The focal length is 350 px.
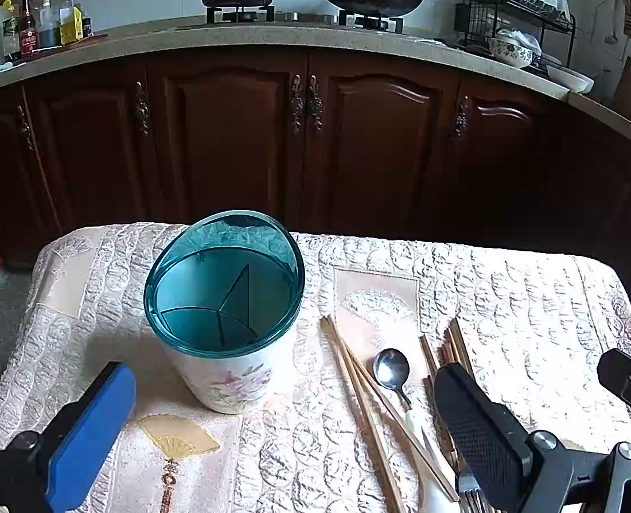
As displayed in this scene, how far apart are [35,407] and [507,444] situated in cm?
38.2

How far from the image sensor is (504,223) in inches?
42.11

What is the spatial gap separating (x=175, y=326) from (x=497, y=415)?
240mm

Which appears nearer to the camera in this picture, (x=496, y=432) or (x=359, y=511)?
(x=496, y=432)

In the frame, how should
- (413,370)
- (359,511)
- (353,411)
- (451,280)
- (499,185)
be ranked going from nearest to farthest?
(359,511), (353,411), (413,370), (451,280), (499,185)

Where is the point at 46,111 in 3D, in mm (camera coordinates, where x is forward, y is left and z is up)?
(710, 737, 417)

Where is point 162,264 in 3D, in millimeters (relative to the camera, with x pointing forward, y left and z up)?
(262, 121, -6)

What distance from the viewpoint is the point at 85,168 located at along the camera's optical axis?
2.765ft

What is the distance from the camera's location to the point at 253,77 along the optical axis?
761mm

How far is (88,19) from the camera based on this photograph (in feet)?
2.823

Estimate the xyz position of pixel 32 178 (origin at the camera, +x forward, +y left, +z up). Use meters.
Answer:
(0.822, 0.878, 0.254)

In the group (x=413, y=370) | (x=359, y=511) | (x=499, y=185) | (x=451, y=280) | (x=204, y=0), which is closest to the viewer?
(x=359, y=511)

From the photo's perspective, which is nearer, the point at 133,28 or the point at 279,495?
the point at 279,495

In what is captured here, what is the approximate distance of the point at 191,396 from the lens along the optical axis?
0.966 feet

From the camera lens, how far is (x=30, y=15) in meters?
0.708

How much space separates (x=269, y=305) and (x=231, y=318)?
3.5cm

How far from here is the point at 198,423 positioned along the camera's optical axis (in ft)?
0.902

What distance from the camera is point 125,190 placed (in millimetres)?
908

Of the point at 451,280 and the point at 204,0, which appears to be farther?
the point at 204,0

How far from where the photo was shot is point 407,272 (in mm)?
405

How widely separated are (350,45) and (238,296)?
68.9 centimetres

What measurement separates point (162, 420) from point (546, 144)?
1189 mm

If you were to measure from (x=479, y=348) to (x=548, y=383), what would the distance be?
103 mm
